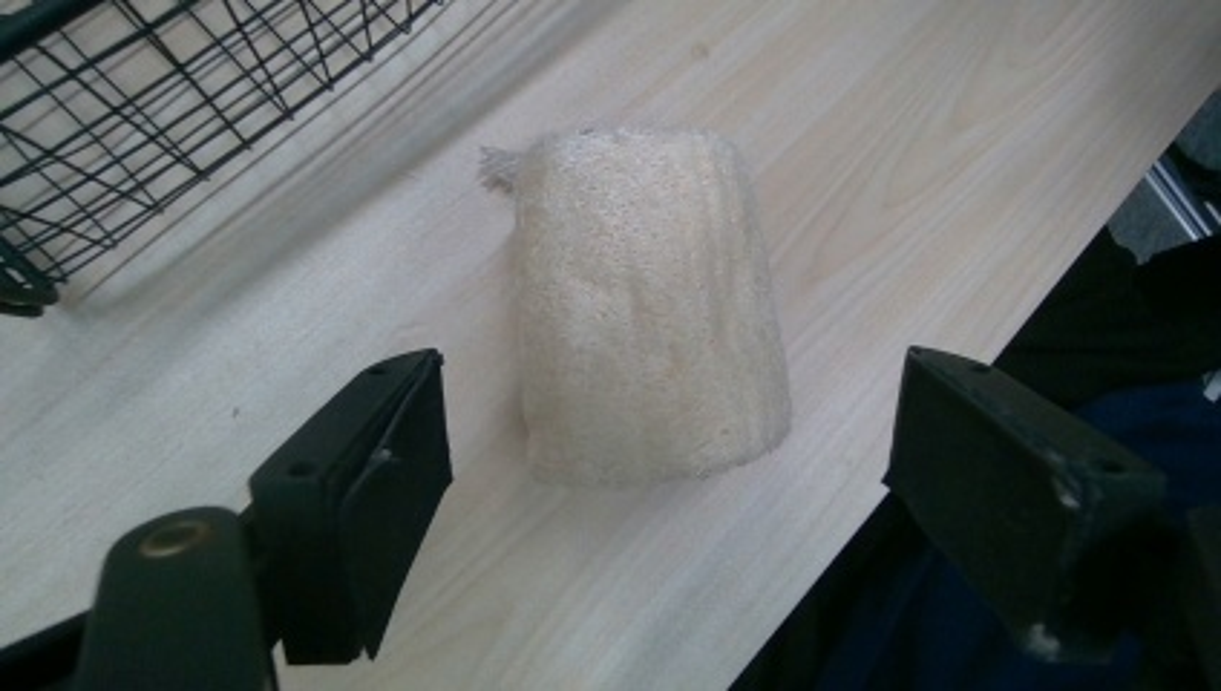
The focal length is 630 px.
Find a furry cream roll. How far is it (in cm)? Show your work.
Position in the image: (655, 372)
Edges: (627, 131), (664, 480)
Apparent size = √((664 - 627)² + (480 - 131)²) = 351 px
Real size ≈ 7.5 cm
Depth = focal length × real size / apparent size = 630 × 7.5 / 351 = 13.5 cm
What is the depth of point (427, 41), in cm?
17.8
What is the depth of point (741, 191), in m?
0.14
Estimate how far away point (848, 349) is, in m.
0.21
